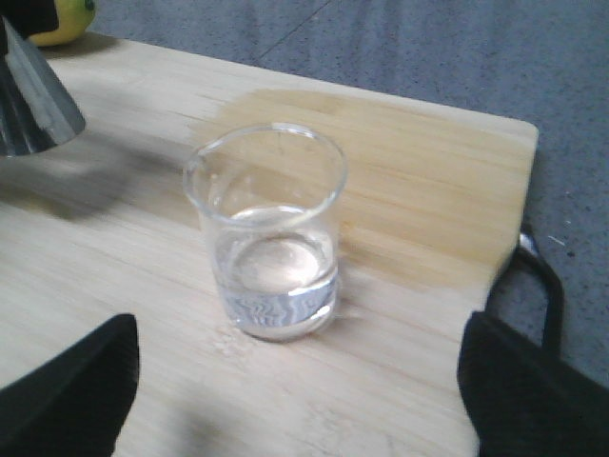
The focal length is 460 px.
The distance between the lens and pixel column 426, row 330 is 6.5 inches.
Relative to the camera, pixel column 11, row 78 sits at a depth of 6.9 inches.
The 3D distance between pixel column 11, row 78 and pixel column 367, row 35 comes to 11.6 inches.
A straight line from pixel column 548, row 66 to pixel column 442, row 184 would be 7.8 inches long.
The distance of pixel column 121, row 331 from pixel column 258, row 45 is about 13.1 inches.
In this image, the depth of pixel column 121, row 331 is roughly 4.1 inches.
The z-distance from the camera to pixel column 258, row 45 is 15.4 inches.
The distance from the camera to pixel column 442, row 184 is 8.8 inches.
